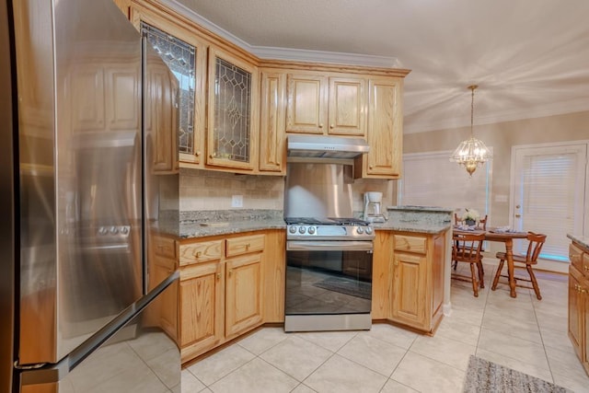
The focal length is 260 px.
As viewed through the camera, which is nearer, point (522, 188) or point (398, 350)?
point (398, 350)

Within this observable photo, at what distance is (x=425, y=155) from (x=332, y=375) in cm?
455

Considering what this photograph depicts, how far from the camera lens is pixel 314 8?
6.55 ft

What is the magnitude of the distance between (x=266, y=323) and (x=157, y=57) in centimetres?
203

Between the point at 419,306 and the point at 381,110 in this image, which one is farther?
the point at 381,110

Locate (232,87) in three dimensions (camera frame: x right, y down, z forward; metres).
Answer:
(-0.53, -0.93, 2.21)

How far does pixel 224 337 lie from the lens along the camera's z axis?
1857mm

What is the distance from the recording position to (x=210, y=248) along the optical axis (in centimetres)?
173

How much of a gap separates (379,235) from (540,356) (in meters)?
1.37

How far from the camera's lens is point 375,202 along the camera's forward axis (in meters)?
2.57

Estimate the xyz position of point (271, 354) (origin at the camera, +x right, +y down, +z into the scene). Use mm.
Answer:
(-160, 1122, 1833)

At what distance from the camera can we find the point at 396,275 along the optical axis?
2.18m

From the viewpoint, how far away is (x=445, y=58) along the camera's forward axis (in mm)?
2713

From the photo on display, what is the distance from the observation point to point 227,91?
2.18 metres

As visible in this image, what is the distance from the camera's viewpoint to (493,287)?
10.5ft

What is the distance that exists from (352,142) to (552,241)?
395cm

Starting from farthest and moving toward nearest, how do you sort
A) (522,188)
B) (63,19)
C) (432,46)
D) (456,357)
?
(522,188)
(432,46)
(456,357)
(63,19)

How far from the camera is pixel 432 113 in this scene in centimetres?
447

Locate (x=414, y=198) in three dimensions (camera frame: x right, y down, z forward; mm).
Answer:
(2396, 37, 5160)

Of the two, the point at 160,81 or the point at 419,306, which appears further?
the point at 419,306

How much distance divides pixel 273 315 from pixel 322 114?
184cm

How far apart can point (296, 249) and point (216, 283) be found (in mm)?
646

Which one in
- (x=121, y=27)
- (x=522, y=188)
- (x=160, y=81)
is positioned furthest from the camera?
(x=522, y=188)
